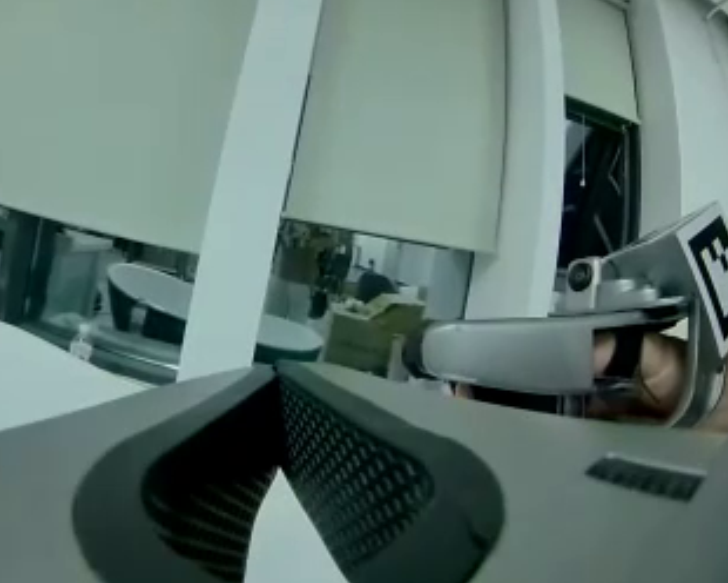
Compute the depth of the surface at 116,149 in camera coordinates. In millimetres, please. 895 mm
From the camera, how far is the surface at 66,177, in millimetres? 868 mm
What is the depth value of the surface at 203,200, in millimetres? 999 mm
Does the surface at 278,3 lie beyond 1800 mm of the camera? no
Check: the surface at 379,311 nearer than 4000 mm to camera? yes
